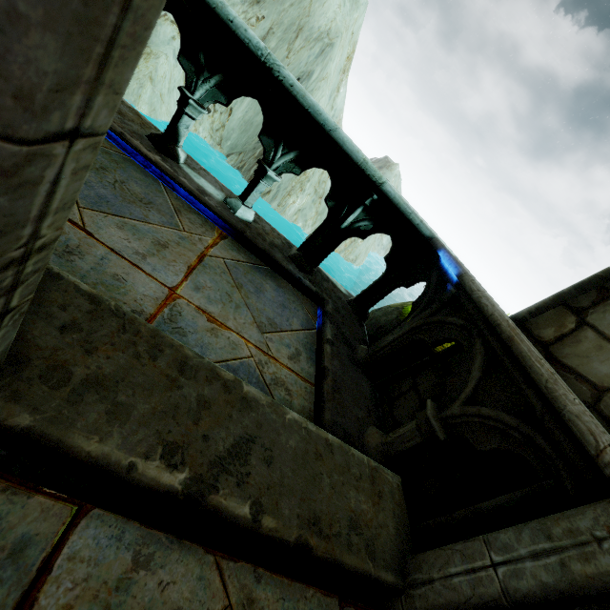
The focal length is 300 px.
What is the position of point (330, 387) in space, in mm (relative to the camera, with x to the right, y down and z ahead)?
(202, 658, 2434)

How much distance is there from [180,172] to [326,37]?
23.3 meters

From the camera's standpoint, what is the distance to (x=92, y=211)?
2.03 metres

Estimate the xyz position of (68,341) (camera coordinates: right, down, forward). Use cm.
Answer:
(-88, 14, 113)

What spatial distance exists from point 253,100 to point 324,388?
23.5 metres

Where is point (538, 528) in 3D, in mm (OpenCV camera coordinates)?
(966, 926, 1264)

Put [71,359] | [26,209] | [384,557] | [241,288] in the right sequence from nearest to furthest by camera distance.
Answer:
[26,209]
[71,359]
[384,557]
[241,288]

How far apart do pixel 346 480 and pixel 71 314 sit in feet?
5.07

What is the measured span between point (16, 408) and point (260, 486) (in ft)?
2.97

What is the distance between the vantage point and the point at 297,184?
2167cm

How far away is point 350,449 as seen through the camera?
186cm

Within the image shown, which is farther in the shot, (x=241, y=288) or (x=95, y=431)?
(x=241, y=288)

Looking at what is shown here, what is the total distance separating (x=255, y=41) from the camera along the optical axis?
2.41 metres

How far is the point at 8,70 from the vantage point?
0.33 meters

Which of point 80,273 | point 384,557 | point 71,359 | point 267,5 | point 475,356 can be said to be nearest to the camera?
point 71,359

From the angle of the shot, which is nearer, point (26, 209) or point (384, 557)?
point (26, 209)

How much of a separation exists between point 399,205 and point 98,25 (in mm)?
2998

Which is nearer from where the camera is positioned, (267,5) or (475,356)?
(475,356)

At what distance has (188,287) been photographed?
220 cm

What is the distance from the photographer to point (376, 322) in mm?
3957

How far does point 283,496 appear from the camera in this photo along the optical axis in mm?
1345

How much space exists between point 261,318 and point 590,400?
2.17 metres

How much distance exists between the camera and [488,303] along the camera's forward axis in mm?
2152
